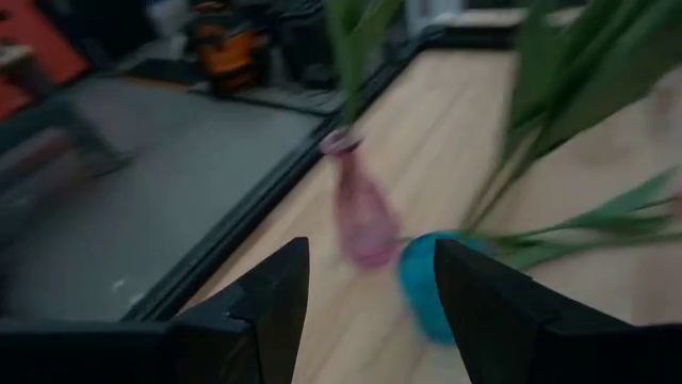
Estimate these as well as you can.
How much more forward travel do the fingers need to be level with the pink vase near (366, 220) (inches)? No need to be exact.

9

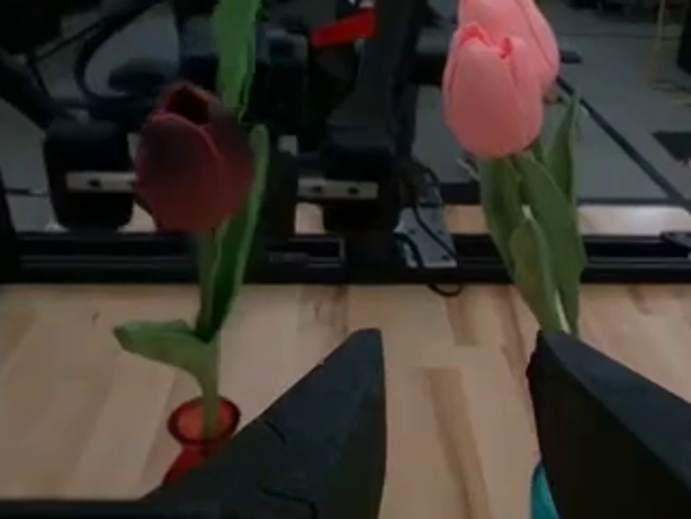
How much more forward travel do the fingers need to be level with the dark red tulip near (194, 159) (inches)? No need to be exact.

3

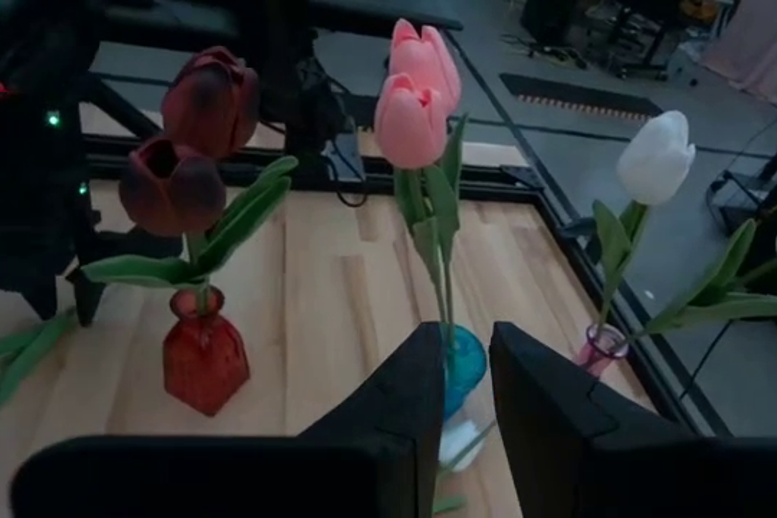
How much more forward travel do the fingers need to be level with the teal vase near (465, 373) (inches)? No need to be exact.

9

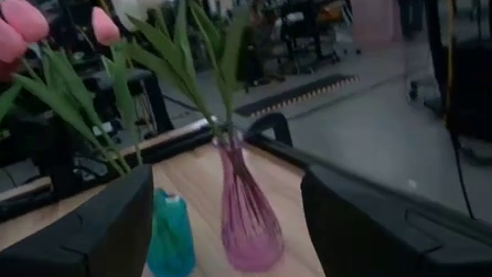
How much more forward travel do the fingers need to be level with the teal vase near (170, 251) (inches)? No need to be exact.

9

